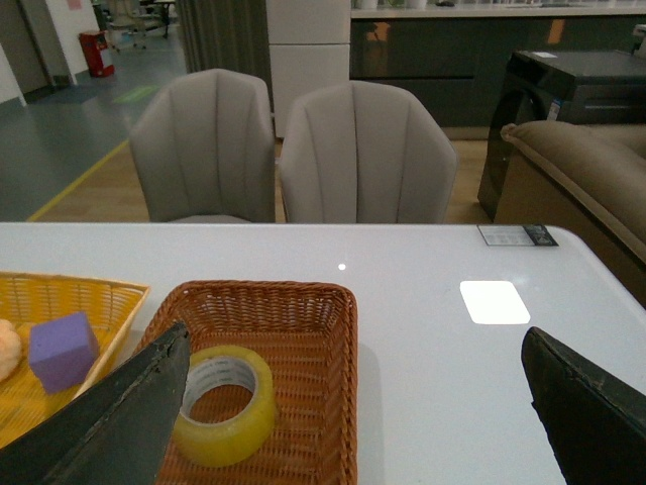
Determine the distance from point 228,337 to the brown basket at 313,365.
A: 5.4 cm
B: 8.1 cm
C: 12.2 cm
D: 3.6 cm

C

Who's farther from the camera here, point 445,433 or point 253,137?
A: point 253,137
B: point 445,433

A

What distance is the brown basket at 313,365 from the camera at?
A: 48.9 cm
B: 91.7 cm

A

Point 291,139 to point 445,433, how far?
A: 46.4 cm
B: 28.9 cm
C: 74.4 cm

C

